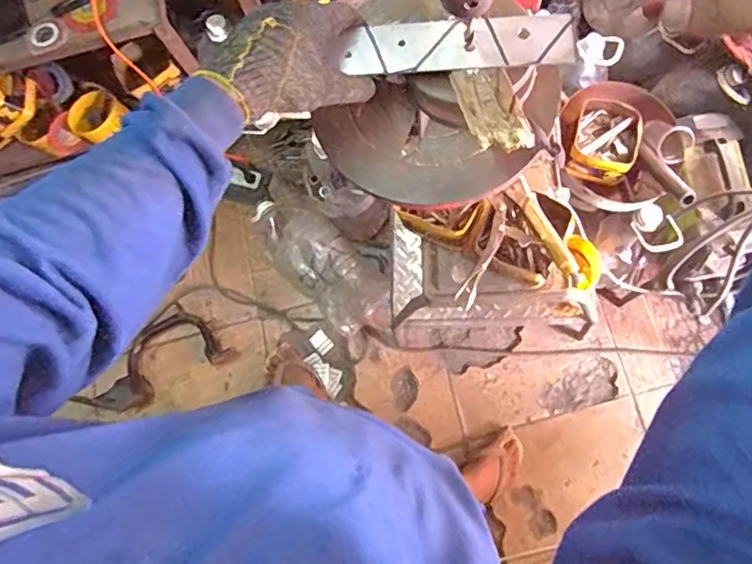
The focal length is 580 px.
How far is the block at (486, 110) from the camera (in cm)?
49.9
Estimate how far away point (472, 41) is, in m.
0.507
